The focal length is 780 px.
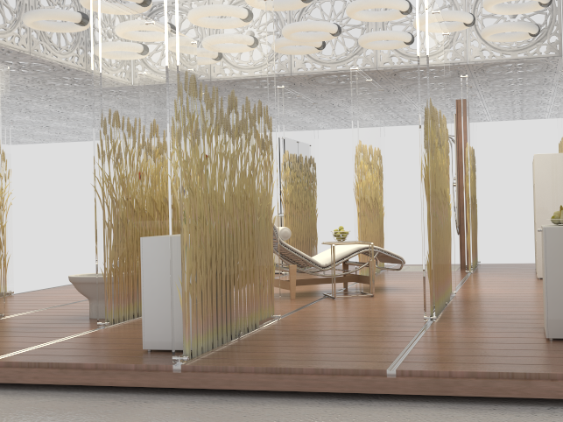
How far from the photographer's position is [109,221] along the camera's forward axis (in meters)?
6.23

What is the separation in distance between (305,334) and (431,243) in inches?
48.8

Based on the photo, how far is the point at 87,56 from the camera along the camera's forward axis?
10.6m

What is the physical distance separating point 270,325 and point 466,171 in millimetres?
4835

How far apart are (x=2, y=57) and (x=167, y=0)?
5.65m

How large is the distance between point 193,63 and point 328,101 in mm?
9096

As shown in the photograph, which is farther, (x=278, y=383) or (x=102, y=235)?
(x=102, y=235)

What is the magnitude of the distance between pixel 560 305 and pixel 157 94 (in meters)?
4.01

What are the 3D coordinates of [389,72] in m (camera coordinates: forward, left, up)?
(10.85, -1.52, 1.96)

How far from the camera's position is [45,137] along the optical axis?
19020 millimetres

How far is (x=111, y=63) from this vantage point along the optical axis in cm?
632

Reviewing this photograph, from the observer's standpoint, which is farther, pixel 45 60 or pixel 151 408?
pixel 45 60

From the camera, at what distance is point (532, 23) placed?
9.98 metres

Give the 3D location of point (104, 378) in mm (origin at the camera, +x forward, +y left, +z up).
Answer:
(4629, 1022, -974)

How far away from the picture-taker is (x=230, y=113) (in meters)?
5.32

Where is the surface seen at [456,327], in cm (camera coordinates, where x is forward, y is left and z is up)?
(557, -127, -84)

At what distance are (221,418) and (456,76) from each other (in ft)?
27.4

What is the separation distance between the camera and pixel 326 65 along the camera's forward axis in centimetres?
1084

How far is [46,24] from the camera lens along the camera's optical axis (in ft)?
29.7

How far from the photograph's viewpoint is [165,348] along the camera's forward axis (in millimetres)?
4976

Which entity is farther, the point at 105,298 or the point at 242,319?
the point at 105,298

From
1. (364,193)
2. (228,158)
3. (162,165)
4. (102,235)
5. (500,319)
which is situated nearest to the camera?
(228,158)

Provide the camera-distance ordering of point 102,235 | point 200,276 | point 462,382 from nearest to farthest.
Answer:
point 462,382, point 200,276, point 102,235
